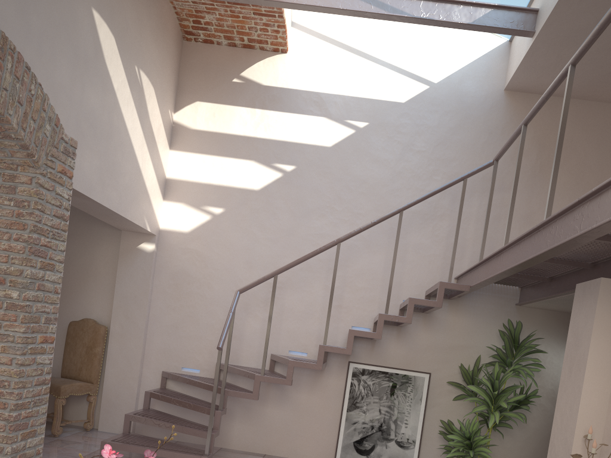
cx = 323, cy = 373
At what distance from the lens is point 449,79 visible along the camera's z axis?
5.77 m

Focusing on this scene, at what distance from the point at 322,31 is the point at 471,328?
3571 mm

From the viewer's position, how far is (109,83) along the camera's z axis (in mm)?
4450

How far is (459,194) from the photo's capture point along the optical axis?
5.83m

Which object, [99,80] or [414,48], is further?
[414,48]

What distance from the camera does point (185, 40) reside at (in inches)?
231

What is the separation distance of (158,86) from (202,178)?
0.96 meters

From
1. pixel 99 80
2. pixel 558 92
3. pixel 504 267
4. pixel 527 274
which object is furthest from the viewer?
pixel 558 92

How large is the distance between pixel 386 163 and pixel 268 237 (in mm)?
1500

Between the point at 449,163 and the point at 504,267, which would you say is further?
the point at 449,163

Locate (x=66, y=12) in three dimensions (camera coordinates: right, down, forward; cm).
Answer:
(-178, -249, 373)

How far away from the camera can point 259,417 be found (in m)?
6.06

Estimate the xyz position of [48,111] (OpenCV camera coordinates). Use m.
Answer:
(-1.87, -1.79, 3.68)

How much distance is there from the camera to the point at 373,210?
5878 millimetres

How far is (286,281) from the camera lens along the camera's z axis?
19.6 ft

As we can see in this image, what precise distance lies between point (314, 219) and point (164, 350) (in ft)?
7.28

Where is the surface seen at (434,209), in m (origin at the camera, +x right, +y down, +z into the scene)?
(1.20, -1.78, 5.85)

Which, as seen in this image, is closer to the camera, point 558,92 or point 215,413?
point 215,413

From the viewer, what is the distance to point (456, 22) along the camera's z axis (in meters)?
4.83

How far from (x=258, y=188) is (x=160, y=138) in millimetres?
1111

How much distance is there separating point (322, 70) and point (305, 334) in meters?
2.85

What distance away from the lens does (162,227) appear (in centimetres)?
599

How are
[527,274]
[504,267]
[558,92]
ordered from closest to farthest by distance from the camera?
[504,267]
[527,274]
[558,92]
